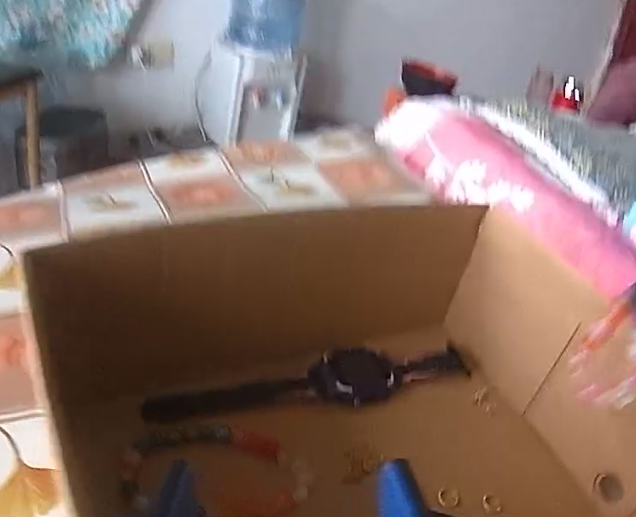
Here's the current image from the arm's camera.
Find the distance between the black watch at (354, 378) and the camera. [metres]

0.321 m

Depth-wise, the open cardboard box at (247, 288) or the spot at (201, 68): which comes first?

the open cardboard box at (247, 288)

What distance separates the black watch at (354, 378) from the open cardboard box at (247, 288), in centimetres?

8.9 cm

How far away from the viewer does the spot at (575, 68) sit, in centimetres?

257.4 cm

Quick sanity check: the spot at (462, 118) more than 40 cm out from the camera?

yep

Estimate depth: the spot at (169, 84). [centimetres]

176.3 cm

